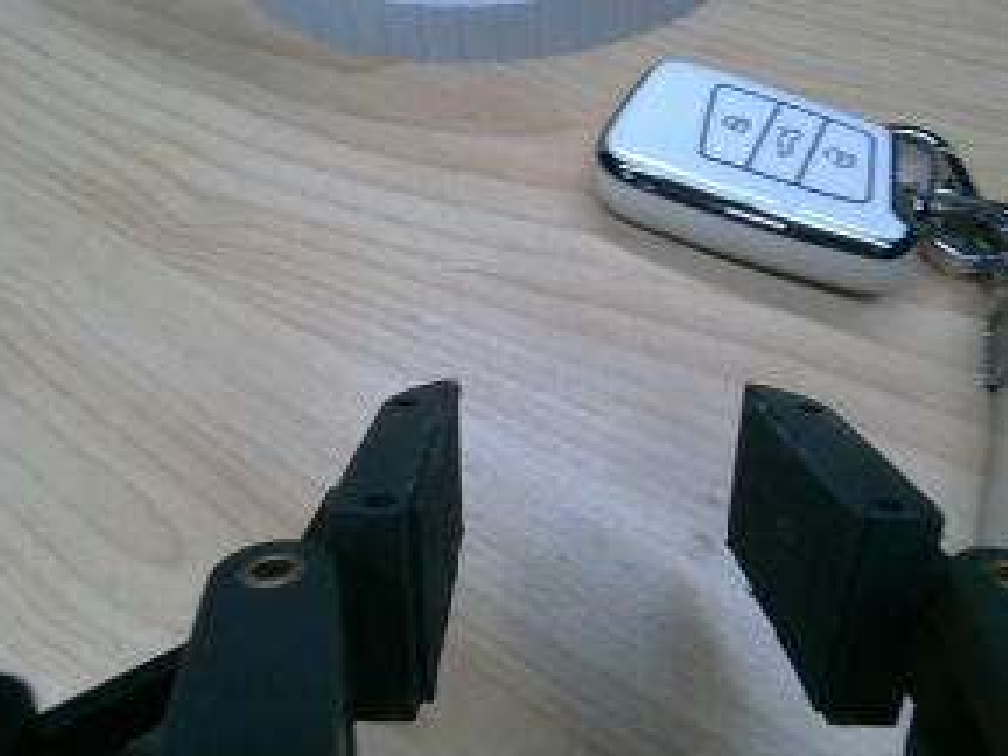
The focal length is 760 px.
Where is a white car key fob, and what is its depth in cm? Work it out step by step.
Position in the image: (747, 169)
Opposite edges: (609, 125), (911, 225)
Size in pixels = sqrt((911 - 609)^2 + (225 - 125)^2) = 318 px
True size ≈ 6.2 cm
Distance from the camera = focal length * true size / size in pixels = 760 * 6.2 / 318 = 14.8 cm
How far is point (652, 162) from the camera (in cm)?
15.2
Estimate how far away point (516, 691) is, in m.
0.116
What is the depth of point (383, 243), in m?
0.164
